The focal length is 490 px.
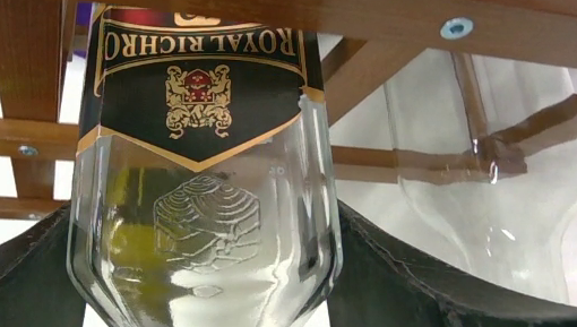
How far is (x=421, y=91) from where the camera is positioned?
8.57 inches

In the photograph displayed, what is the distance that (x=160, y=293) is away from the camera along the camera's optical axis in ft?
0.33

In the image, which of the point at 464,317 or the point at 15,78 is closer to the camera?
the point at 464,317

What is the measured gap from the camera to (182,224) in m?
0.10

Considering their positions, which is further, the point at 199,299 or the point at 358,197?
the point at 358,197

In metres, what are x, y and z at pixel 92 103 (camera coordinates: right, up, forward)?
(-0.048, 0.015, 0.115)

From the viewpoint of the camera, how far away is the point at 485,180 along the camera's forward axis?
0.24 meters

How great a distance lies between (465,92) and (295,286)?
0.470 feet

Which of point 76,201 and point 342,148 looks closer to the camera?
point 76,201

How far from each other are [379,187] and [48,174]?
0.18 meters

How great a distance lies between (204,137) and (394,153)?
126 millimetres

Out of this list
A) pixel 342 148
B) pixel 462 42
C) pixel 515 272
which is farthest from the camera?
pixel 515 272

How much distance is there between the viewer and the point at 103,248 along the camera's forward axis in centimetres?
10.2

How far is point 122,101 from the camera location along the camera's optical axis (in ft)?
0.37

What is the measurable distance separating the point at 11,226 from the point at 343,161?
1.045ft

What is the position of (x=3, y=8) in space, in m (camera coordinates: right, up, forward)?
(-0.074, 0.041, 0.117)

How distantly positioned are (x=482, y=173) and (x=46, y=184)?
0.21m

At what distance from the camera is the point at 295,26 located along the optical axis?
12.0 cm

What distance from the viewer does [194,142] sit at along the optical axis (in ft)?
0.36

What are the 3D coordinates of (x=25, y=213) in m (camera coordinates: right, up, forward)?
(-0.149, -0.029, 0.259)

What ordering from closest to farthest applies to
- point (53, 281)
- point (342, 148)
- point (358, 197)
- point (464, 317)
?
1. point (464, 317)
2. point (53, 281)
3. point (342, 148)
4. point (358, 197)

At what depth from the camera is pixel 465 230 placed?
0.26 meters

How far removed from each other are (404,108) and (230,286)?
0.14 meters
